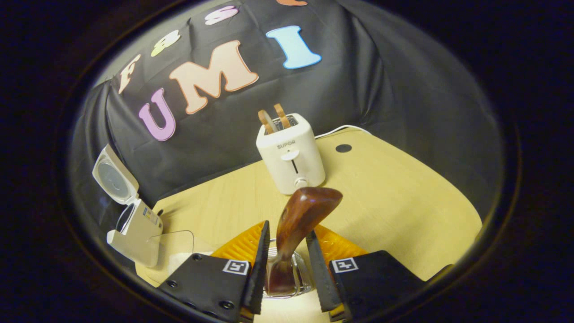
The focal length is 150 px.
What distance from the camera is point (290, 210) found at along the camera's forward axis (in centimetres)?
9.3

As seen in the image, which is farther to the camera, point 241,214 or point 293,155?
point 241,214

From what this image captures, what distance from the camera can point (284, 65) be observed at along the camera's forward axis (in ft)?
1.646

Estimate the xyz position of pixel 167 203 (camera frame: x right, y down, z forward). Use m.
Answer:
(-0.647, 0.236, 0.550)

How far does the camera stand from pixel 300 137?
0.919ft

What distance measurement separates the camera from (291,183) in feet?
1.097

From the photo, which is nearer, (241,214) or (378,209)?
(378,209)

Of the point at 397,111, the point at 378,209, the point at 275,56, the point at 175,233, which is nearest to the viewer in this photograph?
the point at 378,209

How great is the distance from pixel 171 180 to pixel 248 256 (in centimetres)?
91.6

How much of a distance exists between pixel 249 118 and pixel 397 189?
2.102 ft

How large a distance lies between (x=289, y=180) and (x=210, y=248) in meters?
0.286

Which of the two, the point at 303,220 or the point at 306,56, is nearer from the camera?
the point at 303,220

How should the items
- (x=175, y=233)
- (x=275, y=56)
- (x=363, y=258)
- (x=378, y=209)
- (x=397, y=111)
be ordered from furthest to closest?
(x=397, y=111), (x=275, y=56), (x=175, y=233), (x=378, y=209), (x=363, y=258)

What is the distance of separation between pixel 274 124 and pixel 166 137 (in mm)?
659

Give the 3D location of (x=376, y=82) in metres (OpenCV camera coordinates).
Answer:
(0.460, -0.486, 0.521)

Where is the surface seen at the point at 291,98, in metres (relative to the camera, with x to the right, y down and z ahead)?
(0.019, -0.340, 0.588)

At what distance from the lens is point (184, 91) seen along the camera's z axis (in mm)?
476

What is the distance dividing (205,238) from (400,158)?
1.969 feet

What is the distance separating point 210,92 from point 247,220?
62.2 centimetres

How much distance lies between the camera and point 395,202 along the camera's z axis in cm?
22.6

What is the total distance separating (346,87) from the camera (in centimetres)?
55.4

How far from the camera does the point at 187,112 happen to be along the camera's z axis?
1.779 ft

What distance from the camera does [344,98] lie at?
58.2 cm
